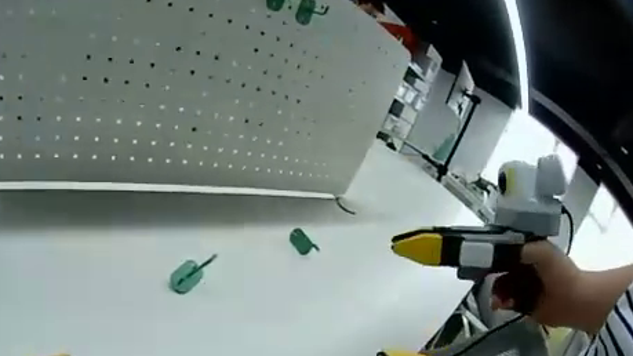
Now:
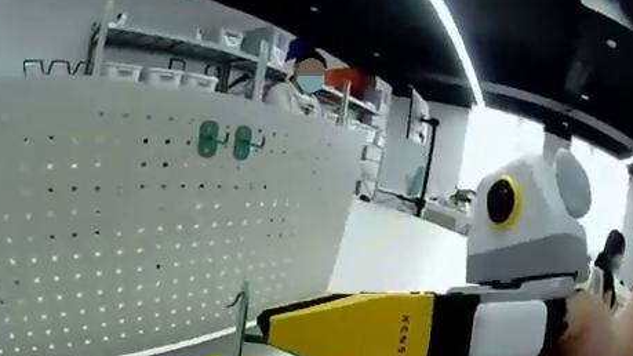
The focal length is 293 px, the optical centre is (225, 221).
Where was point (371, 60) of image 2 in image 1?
[428, 26]
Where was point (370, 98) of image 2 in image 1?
[418, 61]
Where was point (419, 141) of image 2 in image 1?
[457, 112]
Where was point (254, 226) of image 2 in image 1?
[298, 90]
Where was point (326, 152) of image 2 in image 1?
[375, 52]
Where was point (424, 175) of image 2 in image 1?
[452, 145]
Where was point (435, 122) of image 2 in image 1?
[476, 100]
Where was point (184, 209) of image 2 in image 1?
[241, 47]
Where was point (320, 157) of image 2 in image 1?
[369, 54]
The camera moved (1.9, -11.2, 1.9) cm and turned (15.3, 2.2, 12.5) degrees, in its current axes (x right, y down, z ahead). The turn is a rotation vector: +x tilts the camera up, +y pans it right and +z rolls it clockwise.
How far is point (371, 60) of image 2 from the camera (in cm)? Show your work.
In image 1: (428, 26)
Lens distortion: too large to triangulate
Depth ≈ 362.2 cm
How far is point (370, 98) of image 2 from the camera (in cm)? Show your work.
In image 1: (418, 61)
Lens distortion: too large to triangulate
Depth ≈ 397.9 cm
